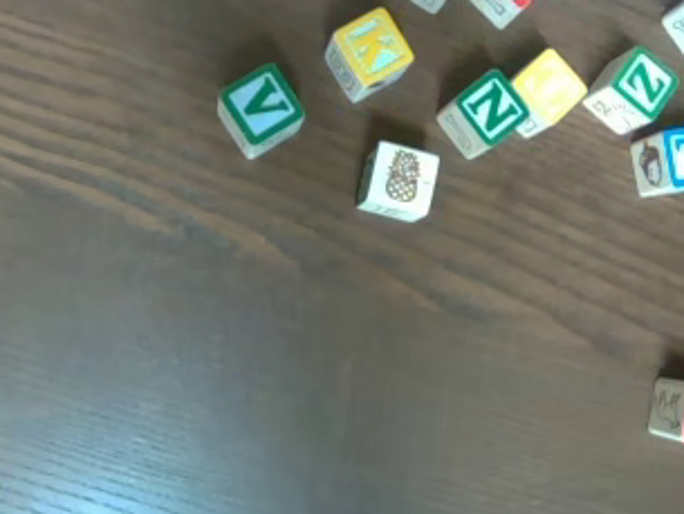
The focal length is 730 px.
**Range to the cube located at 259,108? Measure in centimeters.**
33.5 centimeters

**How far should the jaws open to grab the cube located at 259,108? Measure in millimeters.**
35 millimeters

